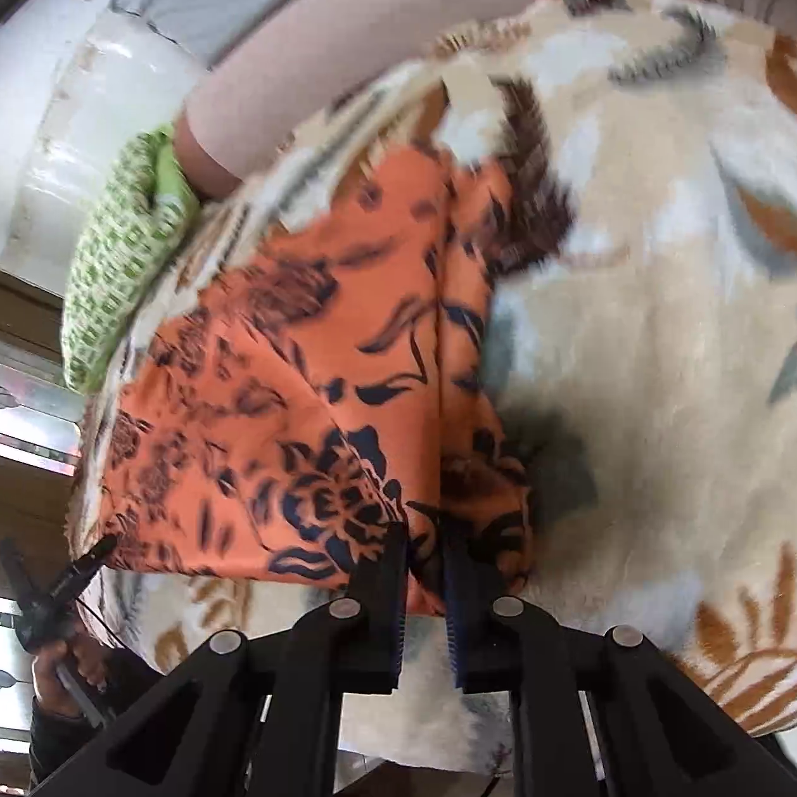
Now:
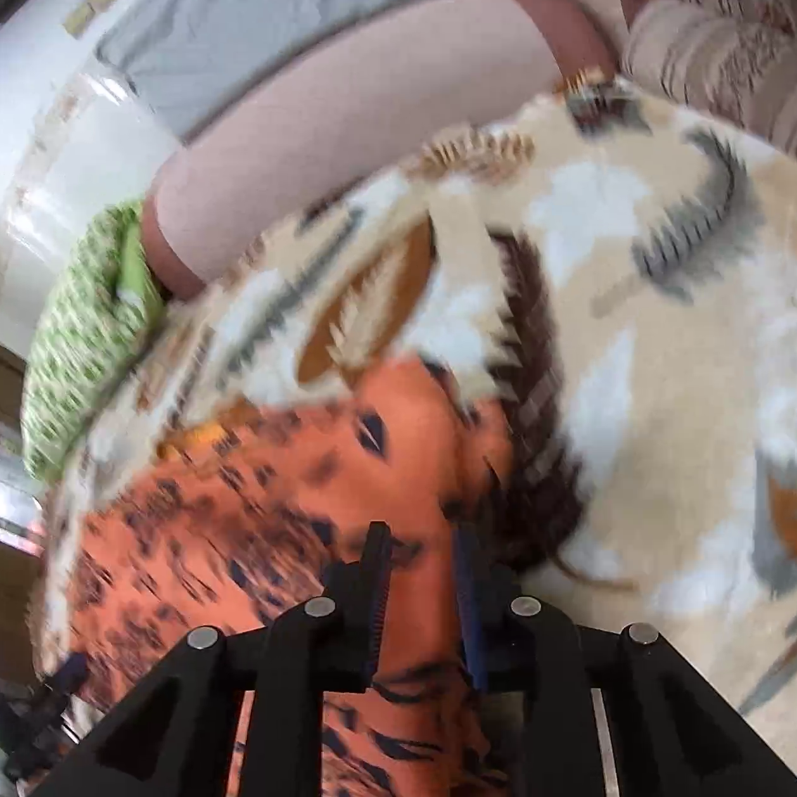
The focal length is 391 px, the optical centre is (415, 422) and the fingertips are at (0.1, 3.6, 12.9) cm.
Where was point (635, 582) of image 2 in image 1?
[626, 244]
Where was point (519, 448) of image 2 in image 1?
[518, 192]
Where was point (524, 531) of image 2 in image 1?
[525, 239]
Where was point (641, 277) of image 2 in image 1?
[613, 86]
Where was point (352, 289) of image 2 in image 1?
[379, 137]
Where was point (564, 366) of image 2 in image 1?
[552, 139]
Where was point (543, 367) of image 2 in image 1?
[535, 143]
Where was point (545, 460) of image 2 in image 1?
[541, 196]
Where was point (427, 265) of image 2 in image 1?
[442, 110]
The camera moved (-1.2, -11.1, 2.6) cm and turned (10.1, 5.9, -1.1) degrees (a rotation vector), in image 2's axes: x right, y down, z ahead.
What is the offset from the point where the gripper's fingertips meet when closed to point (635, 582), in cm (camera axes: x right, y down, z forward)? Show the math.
In image 1: (626, 244)
Lens distortion: too large to triangulate
Depth ≈ 13.7 cm
Right of the camera ≈ 9.4 cm
Down from the camera ≈ 6.8 cm
From the fingertips = (right, down, depth) − fingertips = (9.4, 6.8, 13.7) − (0.1, 3.6, 12.9) = (9.3, 3.2, 0.8) cm
Is that point where the fingertips would close? no
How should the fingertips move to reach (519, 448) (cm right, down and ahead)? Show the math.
In image 1: (518, 192)
Lens distortion: too large to triangulate
Depth ≈ 19.0 cm
Right of the camera ≈ 5.2 cm
Down from the camera ≈ 1.3 cm
From the fingertips = (right, down, depth) − fingertips = (5.2, 1.3, 19.0) − (0.1, 3.6, 12.9) = (5.1, -2.3, 6.1) cm
Is that point where the fingertips would close? no
